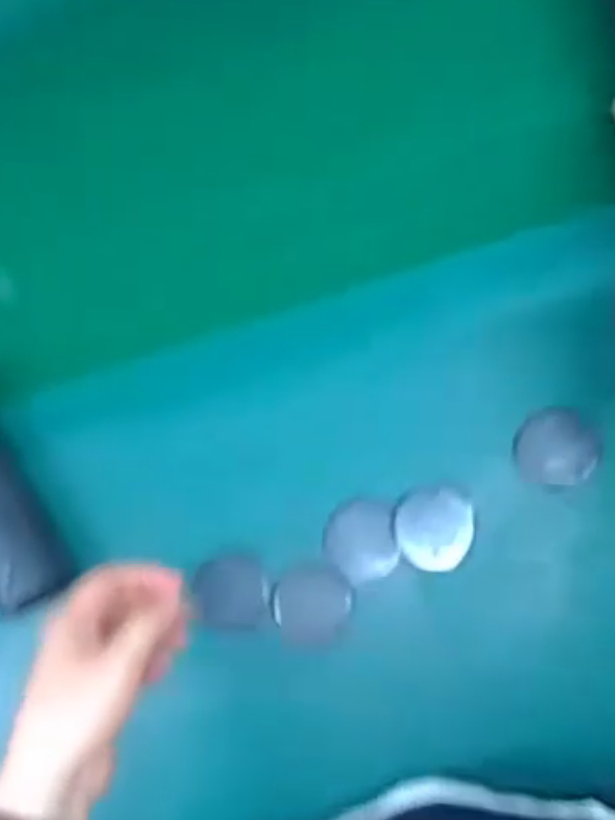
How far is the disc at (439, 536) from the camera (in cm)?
60.0
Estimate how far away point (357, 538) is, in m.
0.61
